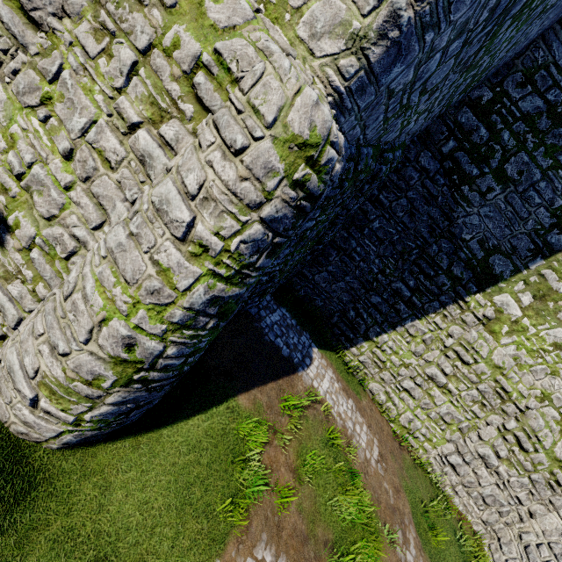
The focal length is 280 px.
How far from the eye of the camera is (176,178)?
3.01 meters

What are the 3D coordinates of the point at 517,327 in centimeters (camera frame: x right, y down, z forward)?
(869, 173, 1032)

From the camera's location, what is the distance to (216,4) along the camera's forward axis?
2.93 m

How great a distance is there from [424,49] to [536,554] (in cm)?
1691

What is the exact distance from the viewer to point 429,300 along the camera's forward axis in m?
10.8

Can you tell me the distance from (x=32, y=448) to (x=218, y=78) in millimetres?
5464

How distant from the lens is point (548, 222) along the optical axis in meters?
9.28

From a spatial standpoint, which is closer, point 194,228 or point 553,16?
point 194,228

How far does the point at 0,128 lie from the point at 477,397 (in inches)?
587

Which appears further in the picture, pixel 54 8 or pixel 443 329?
pixel 443 329

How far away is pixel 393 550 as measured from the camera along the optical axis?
7.40 meters

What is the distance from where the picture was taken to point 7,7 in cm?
334

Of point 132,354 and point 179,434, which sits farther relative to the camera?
point 179,434

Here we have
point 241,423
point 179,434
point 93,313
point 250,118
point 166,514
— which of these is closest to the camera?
point 250,118

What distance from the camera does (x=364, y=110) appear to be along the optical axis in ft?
12.8

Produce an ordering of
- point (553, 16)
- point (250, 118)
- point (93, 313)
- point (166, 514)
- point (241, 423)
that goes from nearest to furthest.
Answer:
point (250, 118) < point (93, 313) < point (166, 514) < point (241, 423) < point (553, 16)

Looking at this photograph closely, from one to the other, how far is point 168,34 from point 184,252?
2.33m

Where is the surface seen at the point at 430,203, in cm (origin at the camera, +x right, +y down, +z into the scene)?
(536, -278, 1005)

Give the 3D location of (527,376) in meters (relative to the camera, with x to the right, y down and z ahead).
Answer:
(9.30, 3.60, 10.61)

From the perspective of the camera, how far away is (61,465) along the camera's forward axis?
415 centimetres

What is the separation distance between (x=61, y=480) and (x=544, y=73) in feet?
49.3

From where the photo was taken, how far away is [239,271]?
3.33 meters

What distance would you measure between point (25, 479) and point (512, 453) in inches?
587
